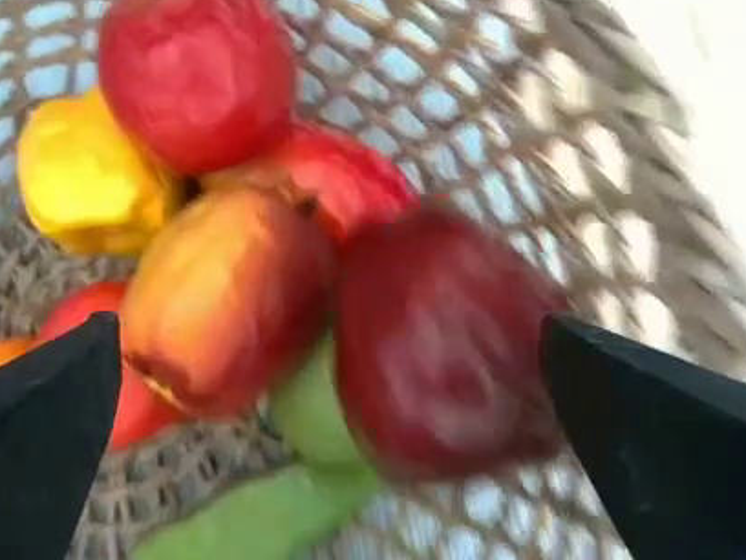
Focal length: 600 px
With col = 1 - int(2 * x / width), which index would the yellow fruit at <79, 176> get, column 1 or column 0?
column 1
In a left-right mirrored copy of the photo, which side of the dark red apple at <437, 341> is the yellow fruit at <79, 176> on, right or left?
right
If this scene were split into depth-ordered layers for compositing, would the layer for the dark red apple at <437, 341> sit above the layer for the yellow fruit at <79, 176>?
yes
